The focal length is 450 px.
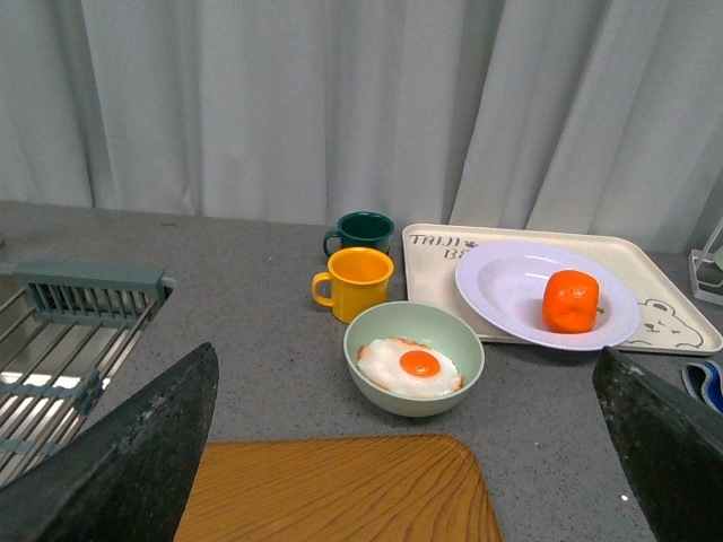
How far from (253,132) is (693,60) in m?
0.602

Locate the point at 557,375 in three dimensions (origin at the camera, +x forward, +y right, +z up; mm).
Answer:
(495, 217, -108)

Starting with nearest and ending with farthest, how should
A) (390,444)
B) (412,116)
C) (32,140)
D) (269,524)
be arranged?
1. (269,524)
2. (390,444)
3. (412,116)
4. (32,140)

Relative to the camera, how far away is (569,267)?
25.36 inches

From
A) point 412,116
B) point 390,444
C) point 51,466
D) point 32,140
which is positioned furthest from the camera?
point 32,140

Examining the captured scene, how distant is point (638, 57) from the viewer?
57.5 centimetres

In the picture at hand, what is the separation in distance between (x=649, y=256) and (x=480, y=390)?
1.513ft

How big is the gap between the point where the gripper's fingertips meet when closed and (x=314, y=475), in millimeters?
299

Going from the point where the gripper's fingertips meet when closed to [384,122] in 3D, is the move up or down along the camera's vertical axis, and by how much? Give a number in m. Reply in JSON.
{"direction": "up", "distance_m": 0.247}

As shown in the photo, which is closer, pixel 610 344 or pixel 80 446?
pixel 80 446

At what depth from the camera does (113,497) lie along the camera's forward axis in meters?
0.064

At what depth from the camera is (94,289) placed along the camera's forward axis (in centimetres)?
61.2

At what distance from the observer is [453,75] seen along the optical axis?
0.608 m

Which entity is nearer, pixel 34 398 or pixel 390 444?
pixel 390 444

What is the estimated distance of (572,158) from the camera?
66.0 centimetres

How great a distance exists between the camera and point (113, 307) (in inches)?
24.58

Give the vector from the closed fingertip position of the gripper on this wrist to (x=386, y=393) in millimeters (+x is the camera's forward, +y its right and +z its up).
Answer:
(287, 14, -78)

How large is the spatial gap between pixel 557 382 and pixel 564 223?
13.22 inches

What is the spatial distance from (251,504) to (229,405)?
0.371 feet

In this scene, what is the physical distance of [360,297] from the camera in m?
0.517

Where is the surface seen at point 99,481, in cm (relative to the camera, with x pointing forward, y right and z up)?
(6.1, -3.6, -2.8)

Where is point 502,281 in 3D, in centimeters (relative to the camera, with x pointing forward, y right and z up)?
(63.8, 20.0, -0.6)

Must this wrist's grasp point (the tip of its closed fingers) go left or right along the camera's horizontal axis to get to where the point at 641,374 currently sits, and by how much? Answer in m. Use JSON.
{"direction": "right", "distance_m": 0.045}

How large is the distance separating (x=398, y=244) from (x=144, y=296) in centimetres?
37.9

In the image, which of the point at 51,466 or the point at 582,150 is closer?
the point at 51,466

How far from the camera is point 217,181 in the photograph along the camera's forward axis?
2.373 feet

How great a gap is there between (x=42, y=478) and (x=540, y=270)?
26.35 inches
